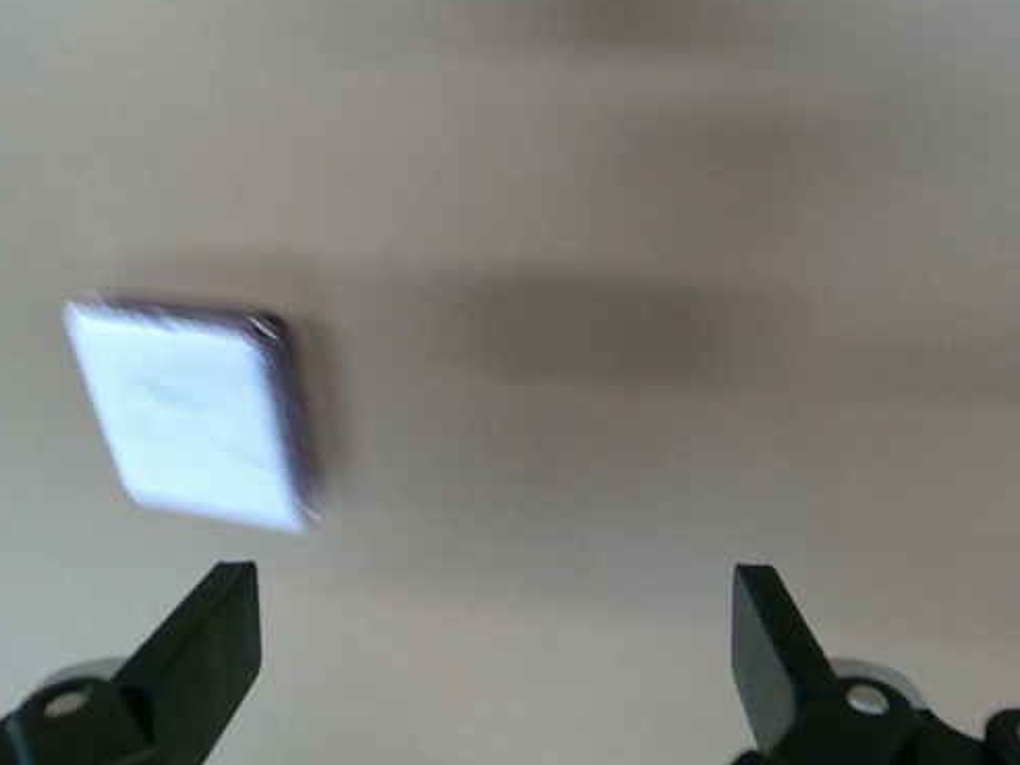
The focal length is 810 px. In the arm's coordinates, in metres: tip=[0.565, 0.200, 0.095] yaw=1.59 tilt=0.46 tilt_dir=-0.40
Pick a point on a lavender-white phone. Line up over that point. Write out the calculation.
Lavender-white phone: pixel (189, 411)
Where the gripper would land: (576, 322)
Error right in the image ≈ -0.137 m
Error up in the image ≈ -0.042 m
Image right, in the arm's axes = (cos(yaw), sin(yaw)) = (cos(1.59), sin(1.59)) = (-0.019, 1.000)
Image up, in the arm's axes = (-sin(yaw), cos(yaw)) = (-1.000, -0.019)
Move = error right × image right + error up × image up = -0.137 × (-0.019, 1.000) + (-0.042) × (-1.000, -0.019) = (0.045, -0.136) m
Goal = tip + move = (0.565, 0.200) + (0.045, -0.136) = (0.610, 0.064) m
Length of the move = √(0.045² + (-0.136)²) = 0.143 m
Lined up to begin with (within 0.02 m)? 0.143 ≥ 0.02, so no
